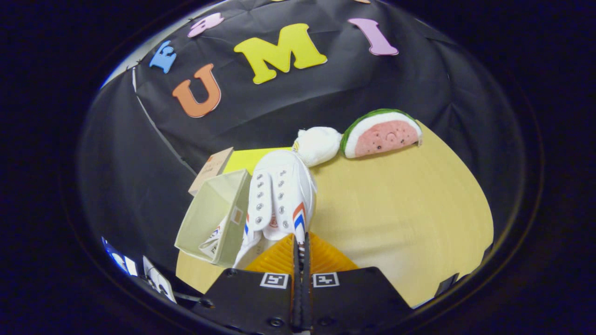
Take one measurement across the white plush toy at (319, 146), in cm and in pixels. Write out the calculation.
Actual size ≈ 14.6 cm
Edges: (297, 138), (336, 153)
Apparent size = √((336 - 297)² + (153 - 138)²) = 42 px
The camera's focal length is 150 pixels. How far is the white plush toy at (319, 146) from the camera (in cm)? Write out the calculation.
Depth = focal length · actual size / apparent size = 150 · 14.6 / 42 = 52.1 cm
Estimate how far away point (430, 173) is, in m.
0.346
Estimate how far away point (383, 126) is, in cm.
40.2
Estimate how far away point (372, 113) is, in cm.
42.7
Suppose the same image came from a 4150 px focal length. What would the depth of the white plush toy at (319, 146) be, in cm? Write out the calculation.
Depth = focal length · actual size / apparent size = 4150 · 14.6 / 42 = 1442.6 cm
